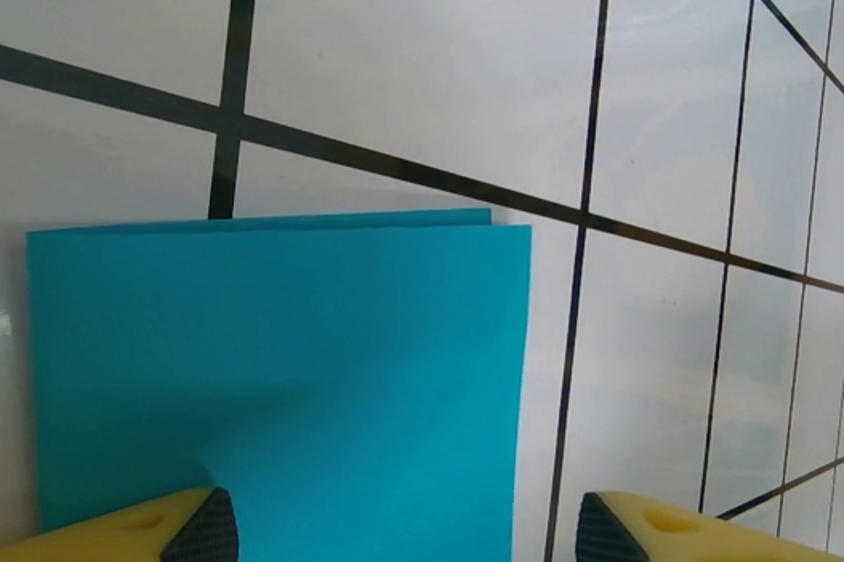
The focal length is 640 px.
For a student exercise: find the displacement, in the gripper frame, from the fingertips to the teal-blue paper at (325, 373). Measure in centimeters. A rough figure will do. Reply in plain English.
In gripper coordinates, the offset from the fingertips to the teal-blue paper at (325, 373) is 1 cm left, 1 cm up and 2 cm forward.
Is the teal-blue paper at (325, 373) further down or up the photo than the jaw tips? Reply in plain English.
The teal-blue paper at (325, 373) is further up in the photo.
